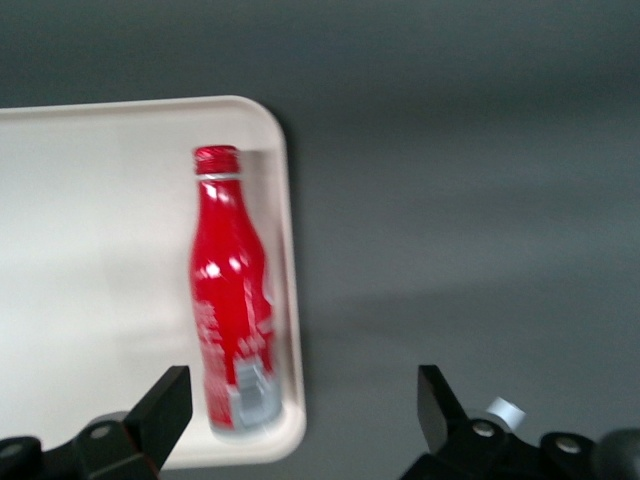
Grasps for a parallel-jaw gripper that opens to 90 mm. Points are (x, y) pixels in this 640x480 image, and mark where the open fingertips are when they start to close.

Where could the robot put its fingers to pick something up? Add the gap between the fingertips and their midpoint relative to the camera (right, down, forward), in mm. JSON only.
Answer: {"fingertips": [[182, 297], [288, 289]], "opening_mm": 76, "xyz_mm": [-64, 38, 278]}

